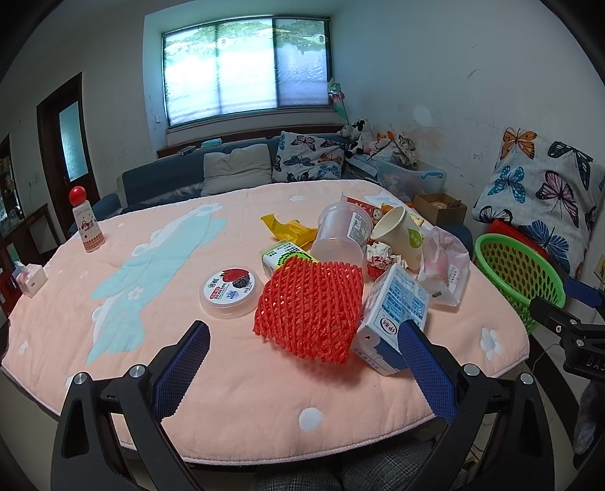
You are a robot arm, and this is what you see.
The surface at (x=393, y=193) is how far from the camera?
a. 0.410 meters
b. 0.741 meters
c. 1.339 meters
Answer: c
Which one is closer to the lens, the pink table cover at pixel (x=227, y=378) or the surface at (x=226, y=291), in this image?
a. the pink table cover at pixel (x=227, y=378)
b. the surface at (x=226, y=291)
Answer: a
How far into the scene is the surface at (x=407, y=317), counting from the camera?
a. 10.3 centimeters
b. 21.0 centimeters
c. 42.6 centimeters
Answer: b
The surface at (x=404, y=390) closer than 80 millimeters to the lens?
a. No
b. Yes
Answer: a
